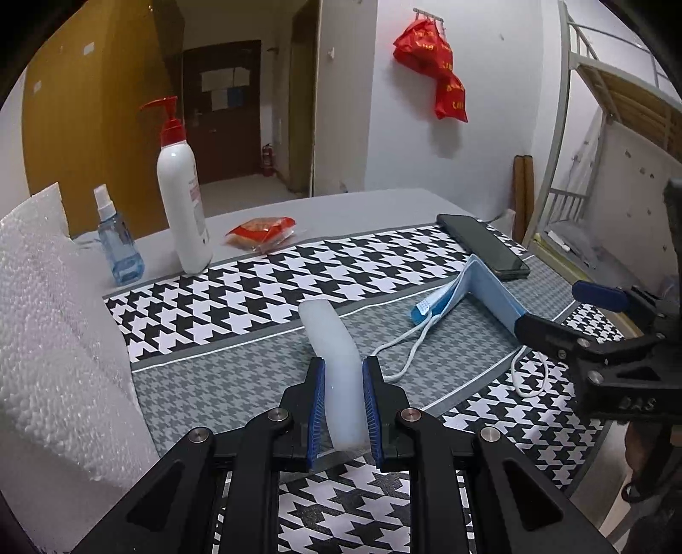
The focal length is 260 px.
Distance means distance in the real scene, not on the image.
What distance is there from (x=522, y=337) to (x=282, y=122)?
3.167 meters

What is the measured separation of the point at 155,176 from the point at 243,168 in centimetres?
193.6

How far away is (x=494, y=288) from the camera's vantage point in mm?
216

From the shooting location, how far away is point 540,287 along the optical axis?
281 mm

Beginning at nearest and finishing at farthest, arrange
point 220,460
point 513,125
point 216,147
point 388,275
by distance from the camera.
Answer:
point 220,460
point 388,275
point 513,125
point 216,147

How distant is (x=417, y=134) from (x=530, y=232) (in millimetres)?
795

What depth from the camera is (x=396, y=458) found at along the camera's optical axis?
66 mm

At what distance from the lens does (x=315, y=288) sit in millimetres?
258

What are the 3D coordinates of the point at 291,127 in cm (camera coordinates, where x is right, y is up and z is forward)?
(-51.9, 170.0, 220.0)

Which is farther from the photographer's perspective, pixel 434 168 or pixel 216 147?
pixel 216 147

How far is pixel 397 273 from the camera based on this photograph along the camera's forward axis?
282mm

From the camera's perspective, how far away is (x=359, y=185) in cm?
134.0

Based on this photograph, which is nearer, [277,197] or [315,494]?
[315,494]

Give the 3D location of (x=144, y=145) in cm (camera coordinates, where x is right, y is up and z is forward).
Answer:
(-136.4, 104.3, 118.4)

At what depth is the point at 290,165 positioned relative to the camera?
2477mm

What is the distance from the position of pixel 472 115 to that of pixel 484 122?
126 mm

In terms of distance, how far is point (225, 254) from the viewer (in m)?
0.302
